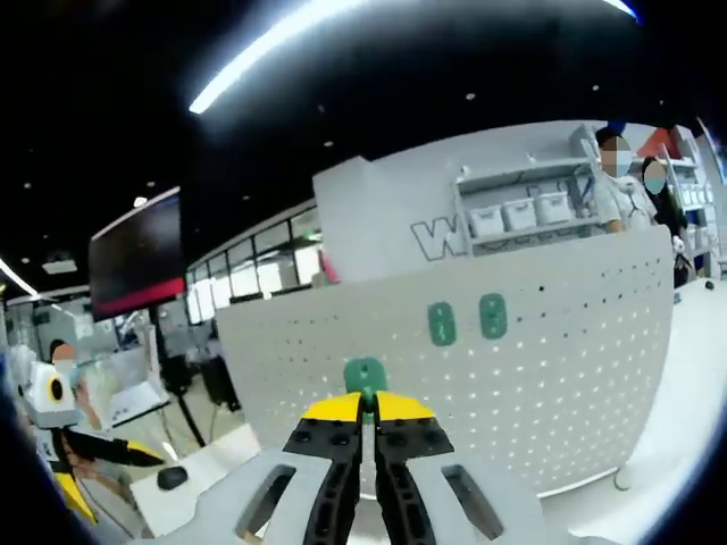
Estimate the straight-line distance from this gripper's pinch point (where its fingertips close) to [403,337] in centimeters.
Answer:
11.7

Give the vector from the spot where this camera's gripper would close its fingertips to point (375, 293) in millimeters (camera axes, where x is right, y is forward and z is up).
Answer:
(-4, 122, 42)

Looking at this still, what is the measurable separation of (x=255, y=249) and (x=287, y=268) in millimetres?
1002

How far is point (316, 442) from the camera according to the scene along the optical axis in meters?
0.06

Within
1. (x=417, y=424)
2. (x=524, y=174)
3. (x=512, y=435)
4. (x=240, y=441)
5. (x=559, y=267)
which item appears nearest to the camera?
(x=417, y=424)

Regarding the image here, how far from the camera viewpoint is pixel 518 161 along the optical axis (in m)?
2.08

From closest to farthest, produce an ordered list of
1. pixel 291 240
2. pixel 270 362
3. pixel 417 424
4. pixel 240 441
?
1. pixel 417 424
2. pixel 270 362
3. pixel 240 441
4. pixel 291 240

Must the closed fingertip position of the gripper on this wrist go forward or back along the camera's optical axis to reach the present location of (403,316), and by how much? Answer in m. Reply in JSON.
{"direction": "forward", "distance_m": 0.112}

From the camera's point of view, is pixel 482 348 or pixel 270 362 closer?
pixel 482 348

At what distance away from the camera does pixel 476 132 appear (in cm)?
223.9

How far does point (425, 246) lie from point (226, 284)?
13.887 ft

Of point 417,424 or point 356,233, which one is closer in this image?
point 417,424

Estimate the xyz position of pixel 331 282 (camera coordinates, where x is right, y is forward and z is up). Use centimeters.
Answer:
(-44.2, 287.0, -1.6)

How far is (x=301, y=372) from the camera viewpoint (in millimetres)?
304

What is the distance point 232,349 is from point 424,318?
1.114ft

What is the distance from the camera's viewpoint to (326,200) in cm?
294.7

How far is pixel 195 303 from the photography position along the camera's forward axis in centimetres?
444.4

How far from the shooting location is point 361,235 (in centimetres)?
282.0

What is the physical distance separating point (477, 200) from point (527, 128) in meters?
1.21

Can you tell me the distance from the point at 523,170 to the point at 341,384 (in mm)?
2321

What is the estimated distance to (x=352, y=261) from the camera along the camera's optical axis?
9.416 ft

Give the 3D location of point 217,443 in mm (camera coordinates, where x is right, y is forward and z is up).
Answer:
(-424, 461, -458)

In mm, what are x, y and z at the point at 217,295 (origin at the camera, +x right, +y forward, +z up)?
(-3440, 4732, -342)

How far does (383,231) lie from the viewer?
9.211ft

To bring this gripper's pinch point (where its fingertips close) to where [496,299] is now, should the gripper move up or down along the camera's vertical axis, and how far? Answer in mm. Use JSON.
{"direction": "up", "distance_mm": 38}

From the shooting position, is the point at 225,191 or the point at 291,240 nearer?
the point at 225,191

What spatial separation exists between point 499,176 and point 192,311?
6.05 metres
